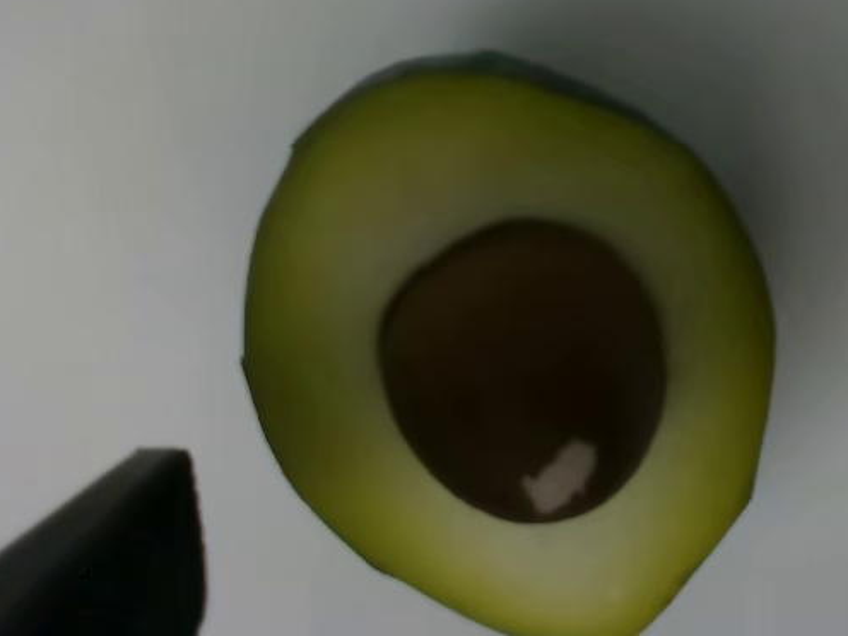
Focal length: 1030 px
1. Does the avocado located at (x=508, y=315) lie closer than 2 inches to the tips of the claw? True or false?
true
